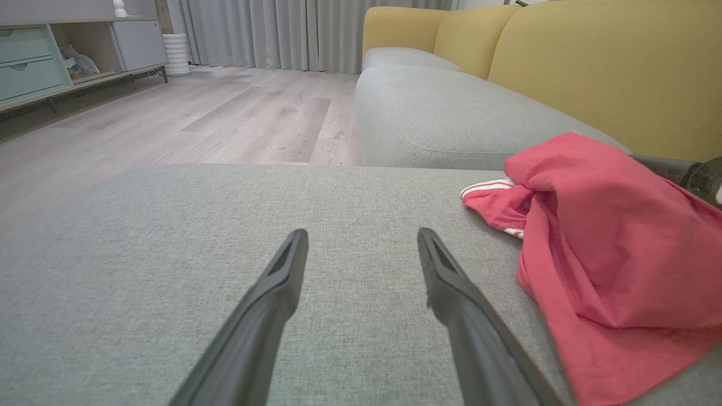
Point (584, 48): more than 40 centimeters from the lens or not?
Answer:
yes
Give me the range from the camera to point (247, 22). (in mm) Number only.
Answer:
2903
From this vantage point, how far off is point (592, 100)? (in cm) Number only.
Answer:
75.7
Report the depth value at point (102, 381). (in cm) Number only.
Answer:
12.6
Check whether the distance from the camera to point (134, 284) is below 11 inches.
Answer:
yes
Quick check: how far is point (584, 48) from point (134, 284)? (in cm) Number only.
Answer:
116.1
